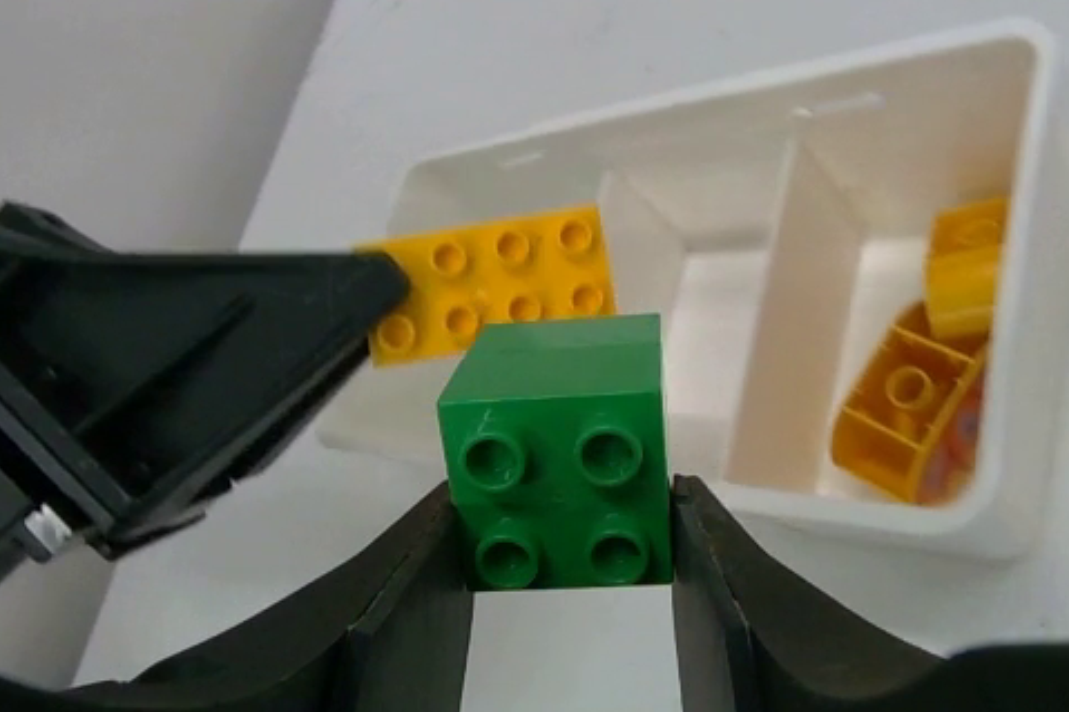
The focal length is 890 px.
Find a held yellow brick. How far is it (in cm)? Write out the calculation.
Pixel: (489, 277)
Edges: (406, 300), (608, 265)
Size in pixels = sqrt((608 - 406)^2 + (300 - 265)^2) = 205 px
Real size ≈ 5.1 cm
Distance from the camera = focal length * real size / size in pixels = 890 * 5.1 / 205 = 22.1 cm
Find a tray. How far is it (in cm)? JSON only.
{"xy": [1021, 333], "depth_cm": 21.5}
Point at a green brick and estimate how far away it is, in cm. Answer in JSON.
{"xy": [556, 445], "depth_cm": 12.1}
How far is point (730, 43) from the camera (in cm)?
44.0
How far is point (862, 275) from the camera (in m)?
0.340
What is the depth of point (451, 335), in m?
0.215
